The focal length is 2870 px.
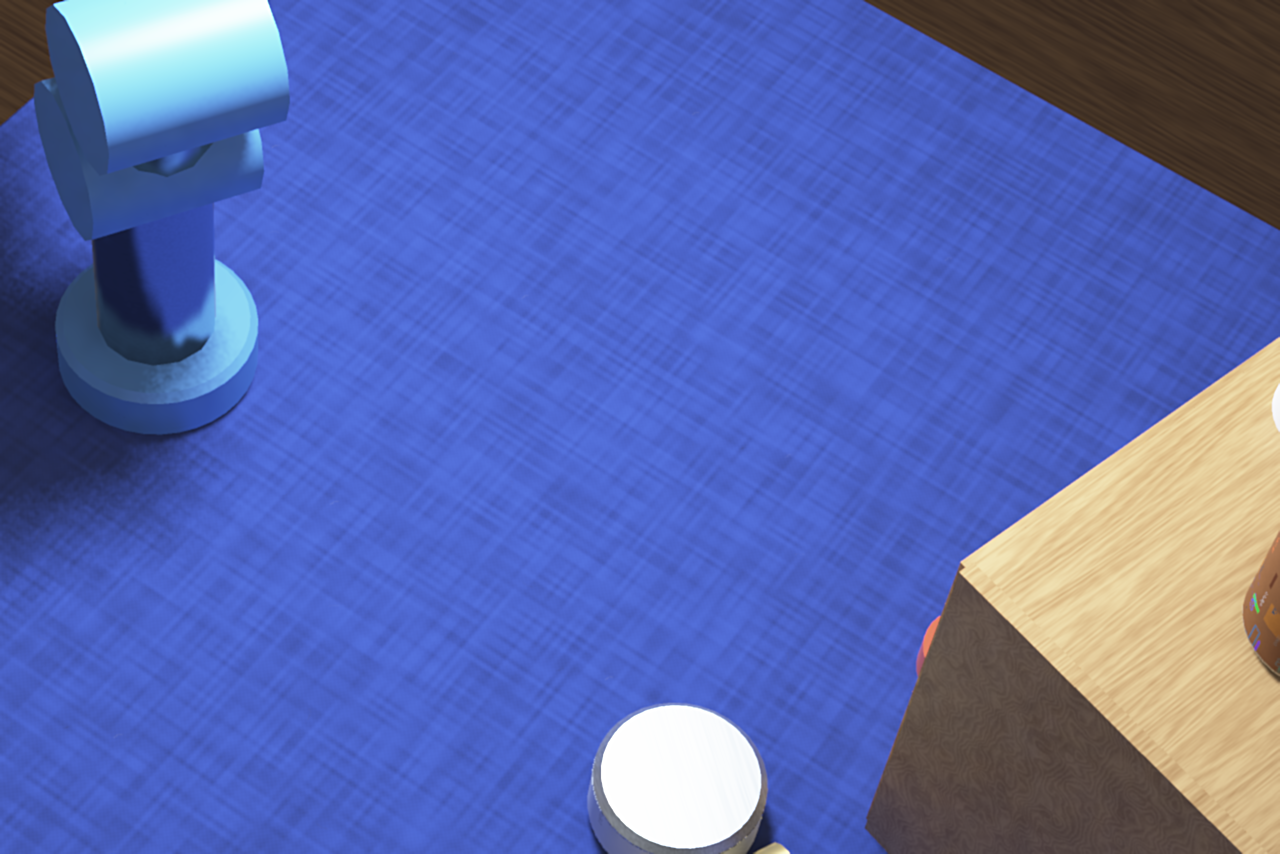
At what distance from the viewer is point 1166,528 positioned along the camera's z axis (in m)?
1.247

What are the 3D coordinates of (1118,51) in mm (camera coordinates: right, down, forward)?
(477, -374, 2855)

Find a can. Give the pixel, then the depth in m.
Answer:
(677, 784), 1.374 m

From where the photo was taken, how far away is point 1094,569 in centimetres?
123.0

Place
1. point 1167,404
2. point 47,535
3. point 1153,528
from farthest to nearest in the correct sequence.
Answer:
point 1167,404, point 47,535, point 1153,528

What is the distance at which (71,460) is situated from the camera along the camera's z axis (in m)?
1.485

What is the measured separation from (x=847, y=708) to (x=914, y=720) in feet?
0.442

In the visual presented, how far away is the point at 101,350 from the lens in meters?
1.485

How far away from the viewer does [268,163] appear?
1.615m

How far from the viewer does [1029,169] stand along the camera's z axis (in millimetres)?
1675

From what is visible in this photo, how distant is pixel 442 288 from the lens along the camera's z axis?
1577mm

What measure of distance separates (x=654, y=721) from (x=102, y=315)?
1.168 ft

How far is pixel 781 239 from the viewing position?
162.4 cm

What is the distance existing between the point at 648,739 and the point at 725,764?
0.039 metres

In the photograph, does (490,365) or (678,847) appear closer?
(678,847)

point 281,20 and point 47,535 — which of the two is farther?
point 281,20

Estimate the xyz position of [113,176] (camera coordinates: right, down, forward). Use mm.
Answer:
(-246, -117, 1341)

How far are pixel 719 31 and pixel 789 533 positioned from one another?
1.175 ft
